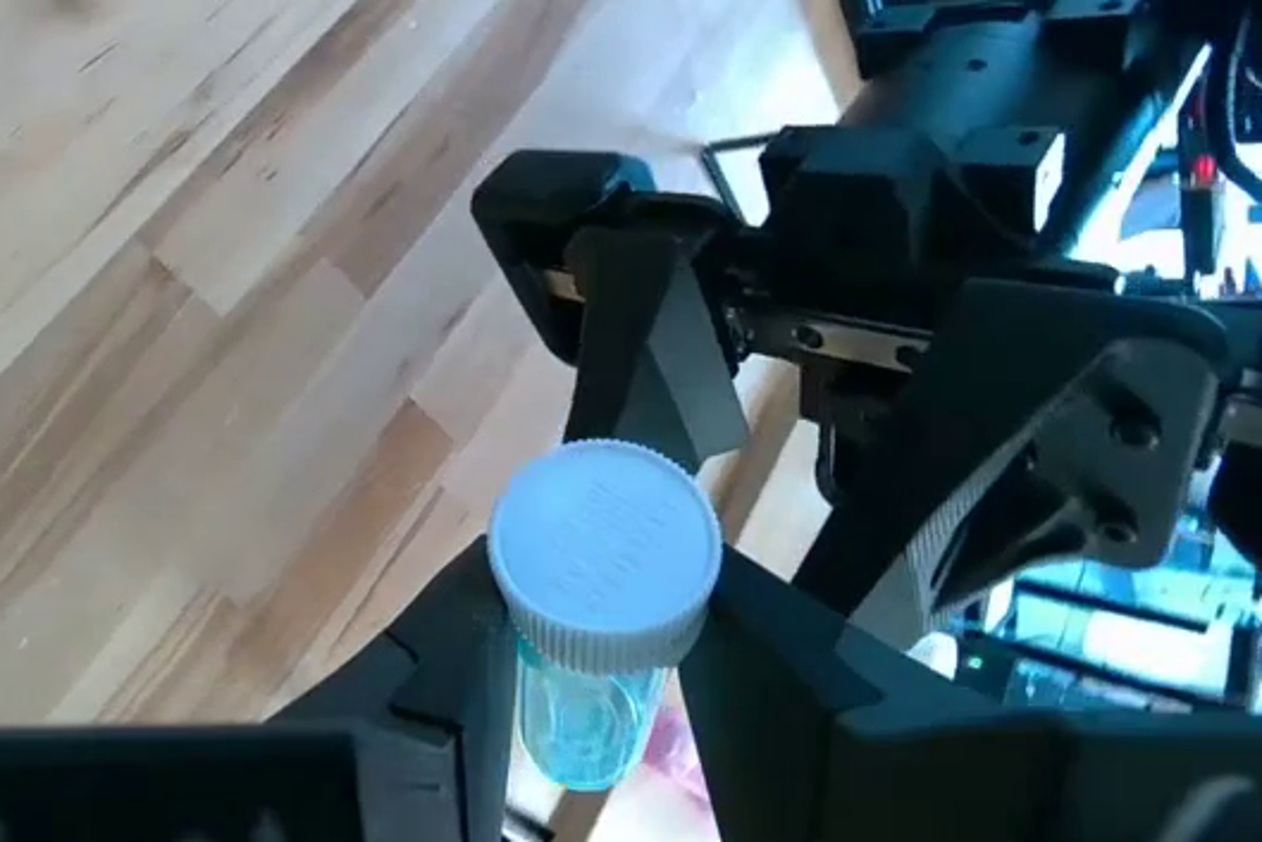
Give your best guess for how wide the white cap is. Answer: 0.026 metres
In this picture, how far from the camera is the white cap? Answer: 0.092 metres
